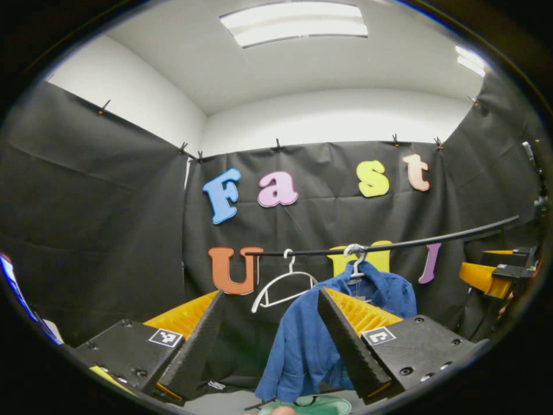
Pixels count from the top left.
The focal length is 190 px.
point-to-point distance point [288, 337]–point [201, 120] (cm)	250.5
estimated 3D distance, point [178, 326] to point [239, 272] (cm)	80.2
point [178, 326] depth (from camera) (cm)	7.9
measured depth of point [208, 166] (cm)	107.0
